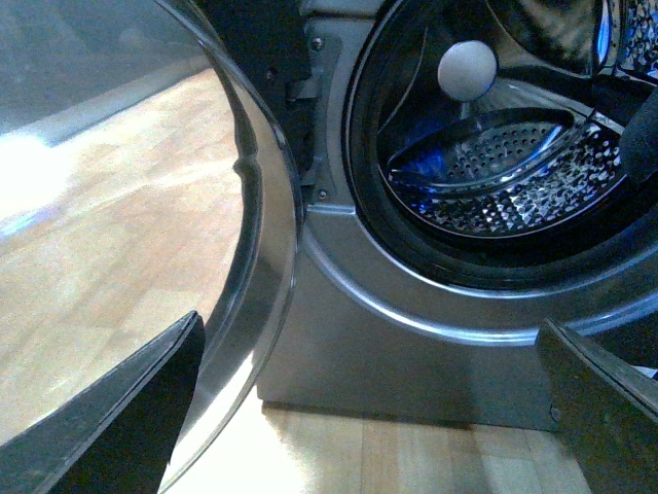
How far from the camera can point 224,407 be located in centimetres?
26.2

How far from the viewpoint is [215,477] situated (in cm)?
60.3

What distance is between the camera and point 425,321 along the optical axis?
539mm

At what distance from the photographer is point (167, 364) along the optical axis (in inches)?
3.11

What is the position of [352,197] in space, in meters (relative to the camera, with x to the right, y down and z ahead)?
(0.026, -0.062, 0.454)

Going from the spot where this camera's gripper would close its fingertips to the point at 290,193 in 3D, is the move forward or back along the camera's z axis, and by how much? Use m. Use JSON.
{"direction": "forward", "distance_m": 0.143}

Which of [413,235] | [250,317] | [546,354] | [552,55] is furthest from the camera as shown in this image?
[552,55]

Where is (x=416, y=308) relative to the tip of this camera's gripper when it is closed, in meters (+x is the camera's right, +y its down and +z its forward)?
(0.103, 0.053, 0.428)

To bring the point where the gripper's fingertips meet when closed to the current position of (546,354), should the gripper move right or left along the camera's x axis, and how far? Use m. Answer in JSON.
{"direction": "right", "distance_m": 0.041}

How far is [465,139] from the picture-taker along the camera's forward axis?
0.848 m

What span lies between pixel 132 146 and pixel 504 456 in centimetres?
66.9

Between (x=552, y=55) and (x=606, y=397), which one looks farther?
(x=552, y=55)

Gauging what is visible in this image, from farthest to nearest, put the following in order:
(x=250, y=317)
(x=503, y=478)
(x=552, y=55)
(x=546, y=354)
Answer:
1. (x=552, y=55)
2. (x=503, y=478)
3. (x=250, y=317)
4. (x=546, y=354)

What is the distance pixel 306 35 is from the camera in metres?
0.360

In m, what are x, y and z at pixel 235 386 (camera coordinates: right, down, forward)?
(-0.062, 0.089, 0.273)

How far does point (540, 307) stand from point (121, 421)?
53.1cm

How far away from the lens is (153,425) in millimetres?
77

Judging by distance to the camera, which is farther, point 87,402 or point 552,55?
point 552,55

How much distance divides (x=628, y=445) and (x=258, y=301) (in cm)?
26.4

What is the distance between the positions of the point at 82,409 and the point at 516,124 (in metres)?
0.927

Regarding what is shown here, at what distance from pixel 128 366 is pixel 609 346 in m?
0.604

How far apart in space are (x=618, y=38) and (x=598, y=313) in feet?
1.691

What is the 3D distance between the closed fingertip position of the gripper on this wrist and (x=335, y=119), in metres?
0.331

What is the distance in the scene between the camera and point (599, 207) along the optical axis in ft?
1.636

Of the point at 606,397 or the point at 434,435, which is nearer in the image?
the point at 606,397

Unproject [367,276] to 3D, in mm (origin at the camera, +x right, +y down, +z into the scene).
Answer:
(48, 29, 511)

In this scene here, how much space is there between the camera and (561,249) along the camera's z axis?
0.500 m
